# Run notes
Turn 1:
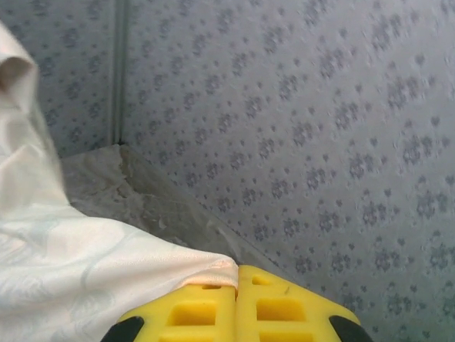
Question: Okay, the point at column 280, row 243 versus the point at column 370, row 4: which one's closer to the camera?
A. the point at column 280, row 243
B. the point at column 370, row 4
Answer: B.

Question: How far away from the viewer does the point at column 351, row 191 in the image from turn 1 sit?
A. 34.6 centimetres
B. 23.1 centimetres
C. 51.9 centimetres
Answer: C.

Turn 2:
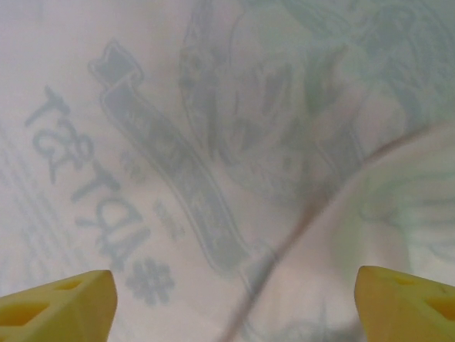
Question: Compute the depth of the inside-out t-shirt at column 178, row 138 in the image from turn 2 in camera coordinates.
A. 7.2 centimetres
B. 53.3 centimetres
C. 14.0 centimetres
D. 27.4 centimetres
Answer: C.

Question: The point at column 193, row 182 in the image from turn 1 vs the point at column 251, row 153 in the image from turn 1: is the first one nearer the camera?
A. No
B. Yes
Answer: A.

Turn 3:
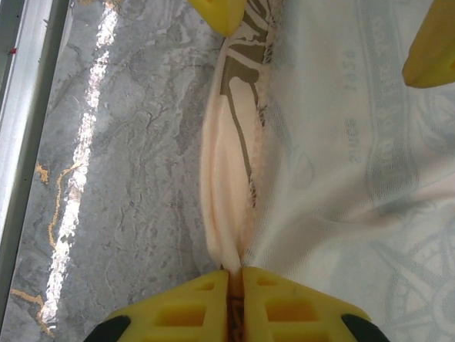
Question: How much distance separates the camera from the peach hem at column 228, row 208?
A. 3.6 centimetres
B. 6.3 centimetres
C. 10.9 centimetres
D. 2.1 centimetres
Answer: C.

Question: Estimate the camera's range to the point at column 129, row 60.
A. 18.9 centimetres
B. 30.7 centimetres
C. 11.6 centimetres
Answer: C.

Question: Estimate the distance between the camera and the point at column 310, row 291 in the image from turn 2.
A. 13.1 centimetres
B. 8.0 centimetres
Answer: A.

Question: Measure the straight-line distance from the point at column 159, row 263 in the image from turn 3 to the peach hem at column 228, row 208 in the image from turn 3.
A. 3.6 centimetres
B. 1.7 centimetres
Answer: A.

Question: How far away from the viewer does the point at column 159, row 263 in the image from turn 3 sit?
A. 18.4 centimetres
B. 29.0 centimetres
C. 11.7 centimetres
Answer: C.

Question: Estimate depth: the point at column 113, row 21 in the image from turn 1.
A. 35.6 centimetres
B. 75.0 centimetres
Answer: B.

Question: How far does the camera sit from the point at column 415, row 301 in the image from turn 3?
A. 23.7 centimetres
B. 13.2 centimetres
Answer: B.

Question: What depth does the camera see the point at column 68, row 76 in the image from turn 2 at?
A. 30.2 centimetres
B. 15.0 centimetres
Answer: B.

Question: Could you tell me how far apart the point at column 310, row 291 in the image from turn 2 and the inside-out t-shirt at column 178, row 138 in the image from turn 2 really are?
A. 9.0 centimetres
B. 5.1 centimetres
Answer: A.

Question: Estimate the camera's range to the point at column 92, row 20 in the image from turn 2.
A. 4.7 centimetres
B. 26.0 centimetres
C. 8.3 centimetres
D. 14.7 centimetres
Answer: D.

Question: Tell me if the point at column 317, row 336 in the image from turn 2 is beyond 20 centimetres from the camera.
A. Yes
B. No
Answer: B.

